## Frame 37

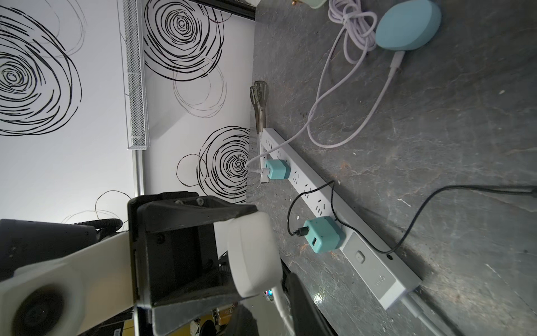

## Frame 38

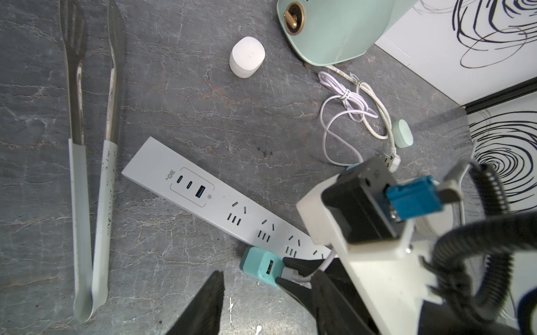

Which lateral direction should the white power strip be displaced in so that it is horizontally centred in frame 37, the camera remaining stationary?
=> Left.
